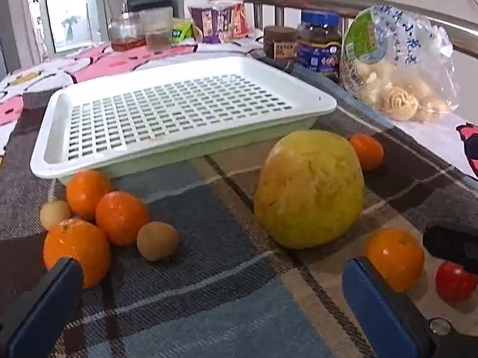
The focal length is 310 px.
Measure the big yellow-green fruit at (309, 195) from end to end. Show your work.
Actual size ≈ 7.2 cm
Endpoints: (309, 130), (309, 247)
Size in the image = 247 − 130 = 117 px
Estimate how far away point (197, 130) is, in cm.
26.9
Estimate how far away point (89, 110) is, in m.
0.40
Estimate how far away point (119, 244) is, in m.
0.20
